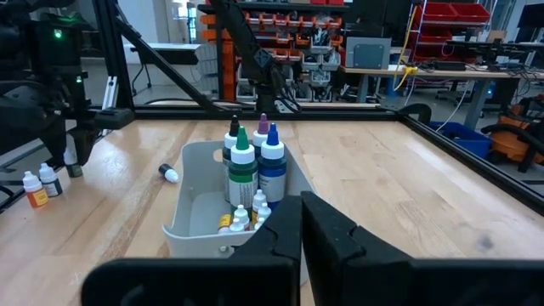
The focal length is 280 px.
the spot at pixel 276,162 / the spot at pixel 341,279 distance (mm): 264
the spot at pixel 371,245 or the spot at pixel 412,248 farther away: spot at pixel 412,248
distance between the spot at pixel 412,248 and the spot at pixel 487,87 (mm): 2726
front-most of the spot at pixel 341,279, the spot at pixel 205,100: spot at pixel 341,279
